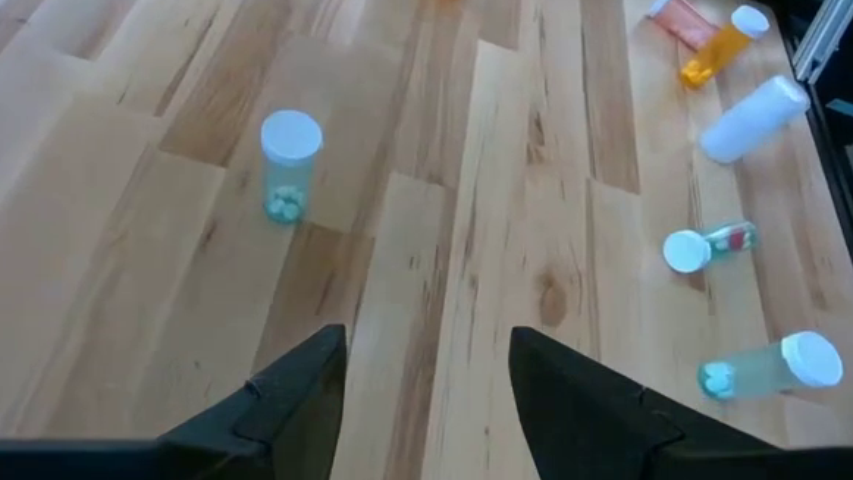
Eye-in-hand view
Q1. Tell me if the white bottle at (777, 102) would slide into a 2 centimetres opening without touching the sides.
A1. no

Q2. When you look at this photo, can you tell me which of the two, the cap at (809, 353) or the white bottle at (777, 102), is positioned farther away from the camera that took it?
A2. white bottle

